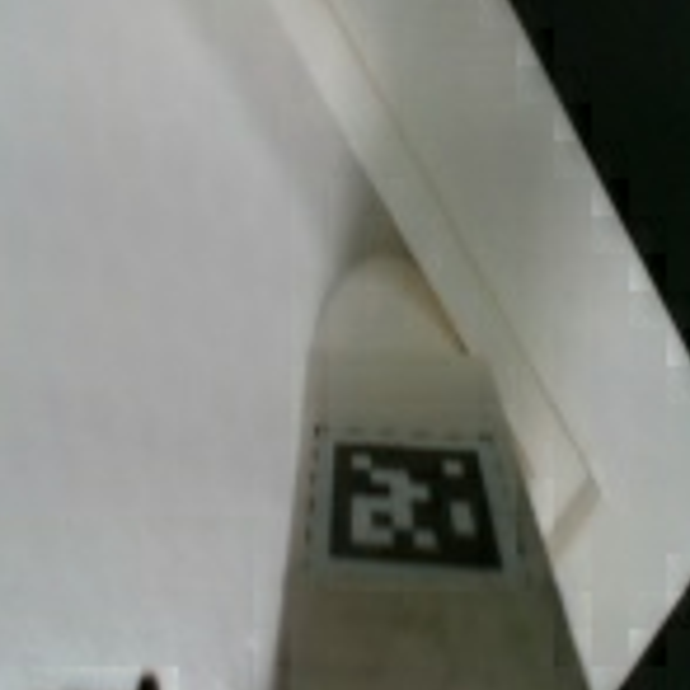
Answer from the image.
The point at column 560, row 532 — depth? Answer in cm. 13.2
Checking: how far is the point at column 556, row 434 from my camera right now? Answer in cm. 12.8
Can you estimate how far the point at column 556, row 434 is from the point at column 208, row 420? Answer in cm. 7.0
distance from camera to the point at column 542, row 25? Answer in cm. 14.4
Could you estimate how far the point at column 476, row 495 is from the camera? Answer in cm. 9.3
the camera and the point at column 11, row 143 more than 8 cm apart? yes
